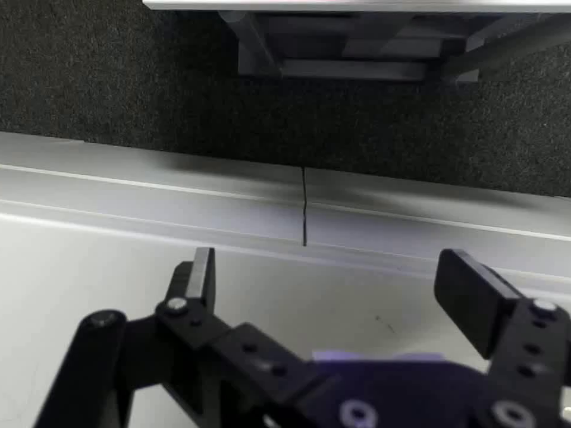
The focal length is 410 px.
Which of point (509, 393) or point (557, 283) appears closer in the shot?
point (509, 393)

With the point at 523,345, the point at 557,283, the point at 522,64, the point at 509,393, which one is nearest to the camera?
the point at 509,393

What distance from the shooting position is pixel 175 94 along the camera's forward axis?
1133mm

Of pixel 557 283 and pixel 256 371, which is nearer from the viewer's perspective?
pixel 256 371

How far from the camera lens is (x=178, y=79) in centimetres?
112.4

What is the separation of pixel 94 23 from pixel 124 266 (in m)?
1.068

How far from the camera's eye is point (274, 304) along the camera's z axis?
0.326 meters

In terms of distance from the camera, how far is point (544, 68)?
1075 millimetres

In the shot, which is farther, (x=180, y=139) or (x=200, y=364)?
(x=180, y=139)

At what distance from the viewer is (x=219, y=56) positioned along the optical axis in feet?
3.627

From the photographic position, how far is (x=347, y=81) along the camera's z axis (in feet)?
3.601

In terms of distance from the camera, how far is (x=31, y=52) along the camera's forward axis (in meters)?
1.157

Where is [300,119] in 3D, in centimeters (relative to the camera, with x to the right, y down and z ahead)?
(3.9, -25.9, 112.1)

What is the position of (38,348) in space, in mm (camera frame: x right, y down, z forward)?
(-220, 121, 344)

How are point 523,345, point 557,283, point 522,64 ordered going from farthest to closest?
point 522,64, point 557,283, point 523,345

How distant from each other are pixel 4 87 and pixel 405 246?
1343mm

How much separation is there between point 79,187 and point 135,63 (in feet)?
2.573

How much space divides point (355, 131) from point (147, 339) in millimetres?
1067

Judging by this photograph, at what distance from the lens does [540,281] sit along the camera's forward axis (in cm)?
33.6

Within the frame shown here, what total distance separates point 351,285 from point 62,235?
23.9 cm

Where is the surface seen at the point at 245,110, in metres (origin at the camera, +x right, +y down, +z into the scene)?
(-0.111, -0.289, 1.126)

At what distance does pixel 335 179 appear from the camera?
35.37 inches

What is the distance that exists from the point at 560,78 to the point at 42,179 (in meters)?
1.181
